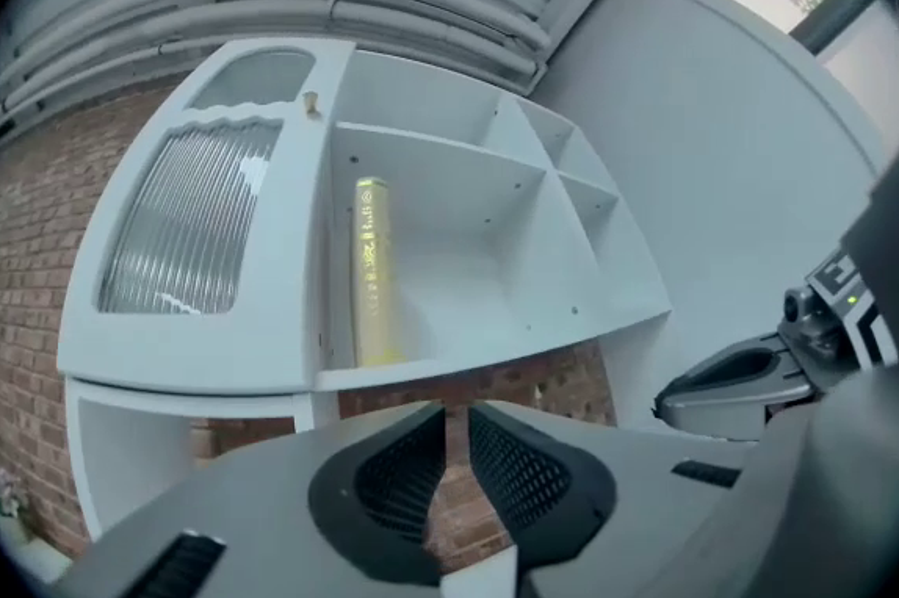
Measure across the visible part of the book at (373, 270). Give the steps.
Physical size ≈ 4.1 cm
Edges: (352, 273), (391, 269)
Size in the image = √((391 − 352)² + (273 − 269)²) = 39 px
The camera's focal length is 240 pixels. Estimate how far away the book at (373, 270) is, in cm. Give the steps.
Depth = focal length × physical size / size in the image = 240 × 4.1 / 39 = 25.2 cm
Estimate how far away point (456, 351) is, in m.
0.48
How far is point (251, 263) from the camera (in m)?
0.16
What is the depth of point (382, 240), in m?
0.26
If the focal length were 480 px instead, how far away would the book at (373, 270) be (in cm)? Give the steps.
Depth = focal length × physical size / size in the image = 480 × 4.1 / 39 = 50.5 cm
